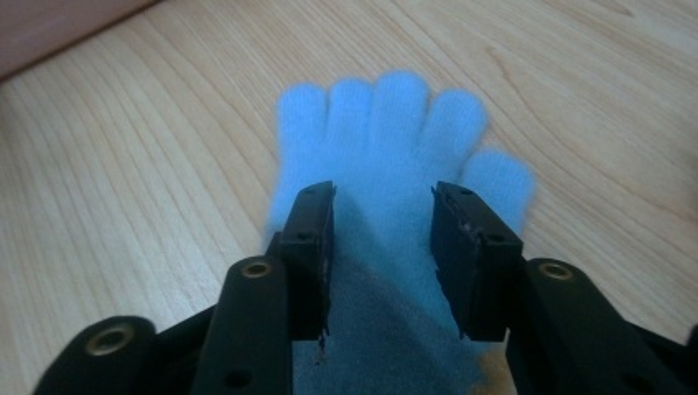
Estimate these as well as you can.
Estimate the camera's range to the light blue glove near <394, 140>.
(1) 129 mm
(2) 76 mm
1
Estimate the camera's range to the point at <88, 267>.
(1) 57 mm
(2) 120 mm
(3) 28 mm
2
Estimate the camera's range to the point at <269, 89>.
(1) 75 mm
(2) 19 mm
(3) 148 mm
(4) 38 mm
3
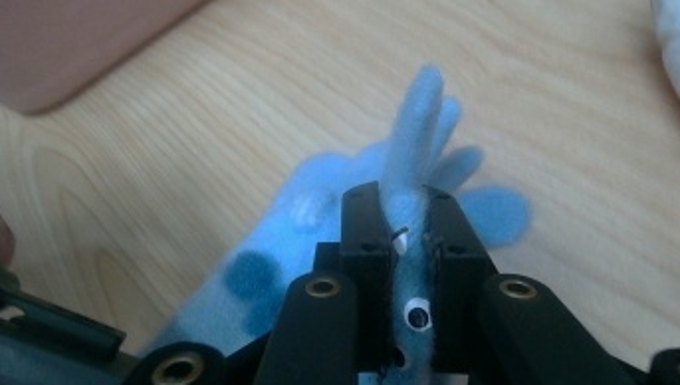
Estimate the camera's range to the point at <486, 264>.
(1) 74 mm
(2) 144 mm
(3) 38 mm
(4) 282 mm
1
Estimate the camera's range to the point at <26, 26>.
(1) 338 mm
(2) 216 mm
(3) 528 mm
2
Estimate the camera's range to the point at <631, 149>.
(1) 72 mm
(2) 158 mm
2
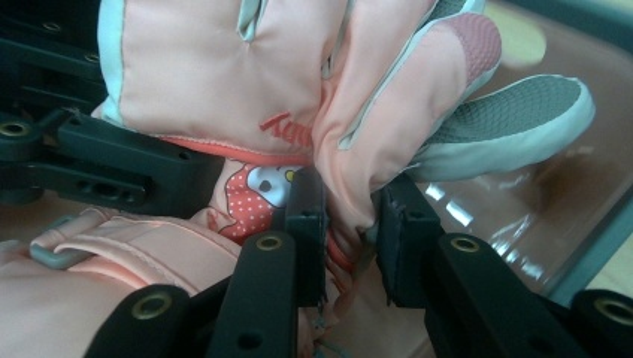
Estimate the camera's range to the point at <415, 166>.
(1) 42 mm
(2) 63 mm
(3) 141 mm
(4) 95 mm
4
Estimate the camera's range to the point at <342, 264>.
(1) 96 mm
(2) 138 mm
1
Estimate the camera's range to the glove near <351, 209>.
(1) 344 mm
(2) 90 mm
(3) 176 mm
2
